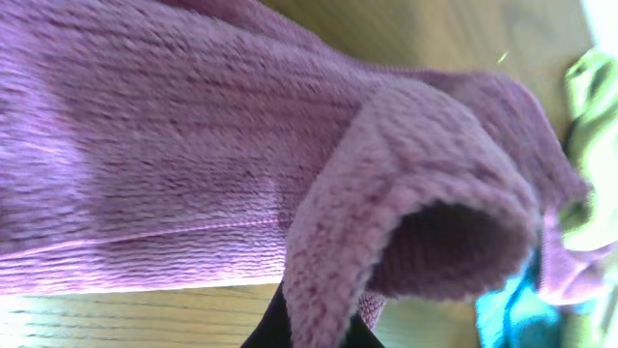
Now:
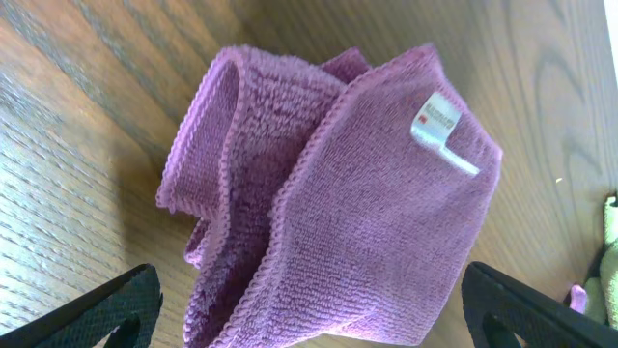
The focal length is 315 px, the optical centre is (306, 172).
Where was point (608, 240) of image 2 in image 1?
[574, 115]
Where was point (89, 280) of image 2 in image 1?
out of view
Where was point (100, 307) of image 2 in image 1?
on the gripper
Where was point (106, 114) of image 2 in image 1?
out of view
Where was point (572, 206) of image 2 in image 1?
[525, 86]
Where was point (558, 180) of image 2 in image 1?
[502, 58]
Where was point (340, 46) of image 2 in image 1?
out of view
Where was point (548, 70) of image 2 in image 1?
out of view
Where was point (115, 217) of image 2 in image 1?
out of view
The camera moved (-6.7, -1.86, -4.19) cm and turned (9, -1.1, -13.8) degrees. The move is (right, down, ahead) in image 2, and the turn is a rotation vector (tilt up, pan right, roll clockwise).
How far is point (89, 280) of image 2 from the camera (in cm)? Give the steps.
In image 1: out of view, so can't triangulate
Depth by eye ≈ 11.4 cm
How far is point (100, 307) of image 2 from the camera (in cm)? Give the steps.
In image 1: it moves with the camera, so can't triangulate
Depth by eye ≈ 6.9 cm
